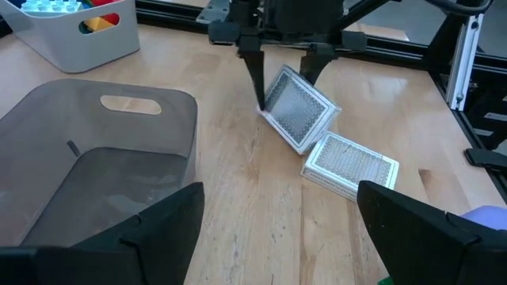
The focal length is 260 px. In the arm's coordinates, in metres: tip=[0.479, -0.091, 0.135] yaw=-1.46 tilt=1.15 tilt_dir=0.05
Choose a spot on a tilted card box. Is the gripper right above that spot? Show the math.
Tilted card box: pixel (295, 118)
Going straight down, the gripper lands: below the picture
Offset right in the picture ≈ 0.047 m
Offset up in the picture ≈ 0.169 m
Picture right, in the arm's axes = (cos(yaw), sin(yaw)) = (cos(-1.46), sin(-1.46)) = (0.111, -0.994)
Picture up, in the arm's axes = (-sin(yaw), cos(yaw)) = (0.994, 0.111)
Move = offset right · picture right + offset up · picture up = 0.047 · (0.111, -0.994) + 0.169 · (0.994, 0.111) = (0.173, -0.028) m
Goal = tip + move = (0.479, -0.091) + (0.173, -0.028) = (0.652, -0.119) m
Length of the move = √(0.173² + (-0.028)²) = 0.175 m
Lined up (within 0.02 m)? 0.175 ≥ 0.02, so no
